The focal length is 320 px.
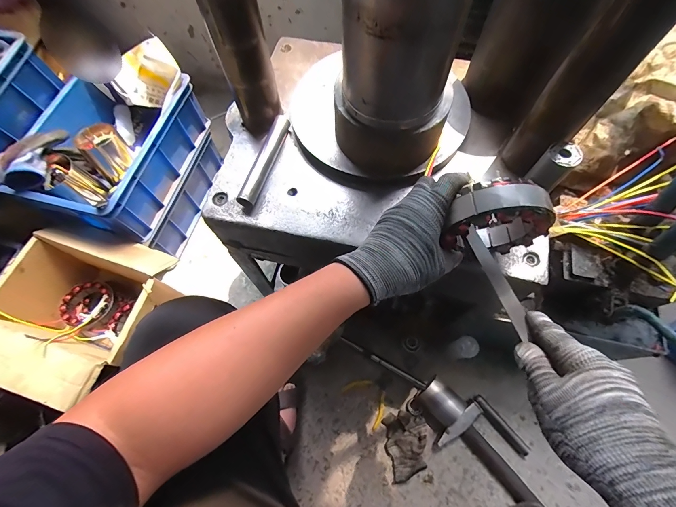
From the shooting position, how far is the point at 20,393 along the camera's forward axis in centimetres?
57.9

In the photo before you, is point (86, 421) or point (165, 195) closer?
point (86, 421)

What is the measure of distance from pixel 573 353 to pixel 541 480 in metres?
0.613

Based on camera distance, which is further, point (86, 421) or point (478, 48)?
point (478, 48)

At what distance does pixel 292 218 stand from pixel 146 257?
1.458ft

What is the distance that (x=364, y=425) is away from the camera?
0.724 metres

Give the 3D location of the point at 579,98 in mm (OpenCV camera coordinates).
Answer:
(263, -168, 351)

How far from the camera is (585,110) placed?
35.8cm

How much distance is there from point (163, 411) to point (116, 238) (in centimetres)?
71.1

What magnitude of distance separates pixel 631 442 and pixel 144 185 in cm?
85.2

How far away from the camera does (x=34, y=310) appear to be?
2.432 feet

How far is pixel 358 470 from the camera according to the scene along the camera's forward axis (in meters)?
0.695

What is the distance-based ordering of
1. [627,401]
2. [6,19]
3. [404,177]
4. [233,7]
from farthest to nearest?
[6,19] > [404,177] > [233,7] > [627,401]

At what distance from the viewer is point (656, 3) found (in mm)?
270

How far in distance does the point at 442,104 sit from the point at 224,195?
0.311m

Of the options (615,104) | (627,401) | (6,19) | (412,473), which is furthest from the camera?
(6,19)

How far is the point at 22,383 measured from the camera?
585mm

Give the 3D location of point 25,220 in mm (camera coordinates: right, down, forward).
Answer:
(-758, -79, 783)

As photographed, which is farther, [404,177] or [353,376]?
[353,376]

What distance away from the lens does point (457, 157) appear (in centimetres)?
48.0

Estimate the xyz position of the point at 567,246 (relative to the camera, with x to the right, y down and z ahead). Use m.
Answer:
(0.360, -0.012, 0.505)

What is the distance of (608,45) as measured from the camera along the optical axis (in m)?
0.306

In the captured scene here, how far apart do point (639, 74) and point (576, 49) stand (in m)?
0.317
